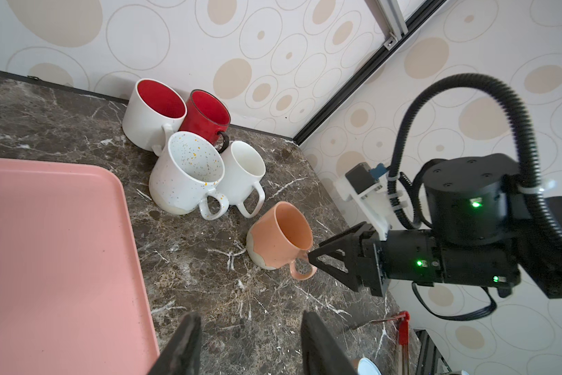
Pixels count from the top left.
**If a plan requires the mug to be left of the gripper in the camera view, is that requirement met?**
no

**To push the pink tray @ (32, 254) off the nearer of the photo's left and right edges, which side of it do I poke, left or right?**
right

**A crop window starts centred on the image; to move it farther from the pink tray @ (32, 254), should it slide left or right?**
right

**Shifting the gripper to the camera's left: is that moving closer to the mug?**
no

